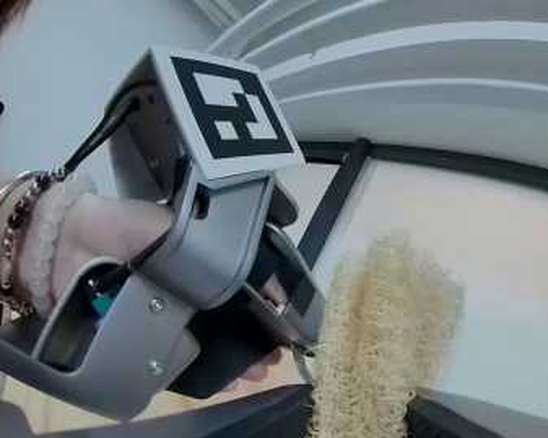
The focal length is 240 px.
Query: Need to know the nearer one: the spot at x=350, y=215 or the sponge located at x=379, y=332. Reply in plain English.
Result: That's the sponge located at x=379, y=332.
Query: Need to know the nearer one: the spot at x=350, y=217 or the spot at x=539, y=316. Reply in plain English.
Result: That's the spot at x=539, y=316.
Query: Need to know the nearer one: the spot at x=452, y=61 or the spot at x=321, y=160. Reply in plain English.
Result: That's the spot at x=452, y=61.
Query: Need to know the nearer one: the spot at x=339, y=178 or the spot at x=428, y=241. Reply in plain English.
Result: That's the spot at x=428, y=241.
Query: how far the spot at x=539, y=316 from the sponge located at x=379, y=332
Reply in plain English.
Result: My estimate is 0.895 metres.
